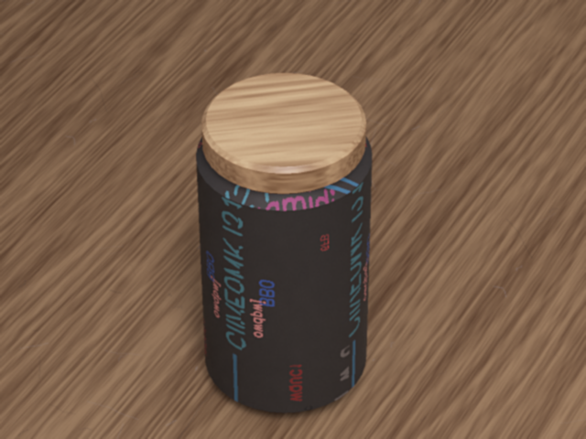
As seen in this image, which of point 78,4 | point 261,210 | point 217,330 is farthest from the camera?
point 78,4

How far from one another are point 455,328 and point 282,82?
0.172 metres

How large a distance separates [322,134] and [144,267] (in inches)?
7.62

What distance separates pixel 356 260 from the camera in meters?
0.886

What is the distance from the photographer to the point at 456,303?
99.2cm

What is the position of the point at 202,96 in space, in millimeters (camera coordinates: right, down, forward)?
(-52, -71, 1127)

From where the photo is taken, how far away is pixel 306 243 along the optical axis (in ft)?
2.818

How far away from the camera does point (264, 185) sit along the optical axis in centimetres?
84.1

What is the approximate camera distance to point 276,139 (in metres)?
0.851

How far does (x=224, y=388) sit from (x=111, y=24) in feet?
1.080

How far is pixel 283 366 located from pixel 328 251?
6.9cm

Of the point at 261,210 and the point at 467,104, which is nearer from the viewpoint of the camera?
the point at 261,210

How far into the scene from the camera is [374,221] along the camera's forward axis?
1041mm

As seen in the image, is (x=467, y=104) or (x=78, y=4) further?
(x=78, y=4)

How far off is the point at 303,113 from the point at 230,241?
0.065m

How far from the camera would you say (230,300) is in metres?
0.890

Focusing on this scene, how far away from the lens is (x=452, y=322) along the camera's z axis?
98.1 cm

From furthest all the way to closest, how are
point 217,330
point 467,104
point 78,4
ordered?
point 78,4
point 467,104
point 217,330

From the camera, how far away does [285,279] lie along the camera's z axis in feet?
2.856

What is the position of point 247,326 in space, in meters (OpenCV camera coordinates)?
(-0.021, 0.049, 0.894)

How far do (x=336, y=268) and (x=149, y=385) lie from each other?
0.127 m

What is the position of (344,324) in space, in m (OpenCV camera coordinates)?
(0.024, 0.048, 0.903)
